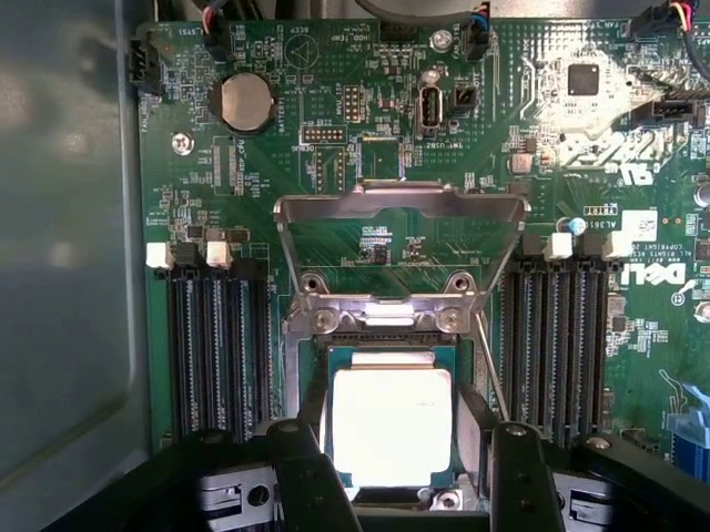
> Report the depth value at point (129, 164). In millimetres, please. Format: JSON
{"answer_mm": 155}
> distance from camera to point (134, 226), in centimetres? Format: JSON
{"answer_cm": 15.9}
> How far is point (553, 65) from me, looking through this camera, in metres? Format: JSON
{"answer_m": 0.156}
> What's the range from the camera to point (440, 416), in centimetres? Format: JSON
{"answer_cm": 14.1}
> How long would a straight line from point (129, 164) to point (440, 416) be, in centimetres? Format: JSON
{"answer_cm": 13.9}
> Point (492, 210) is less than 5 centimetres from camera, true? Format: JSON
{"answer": false}
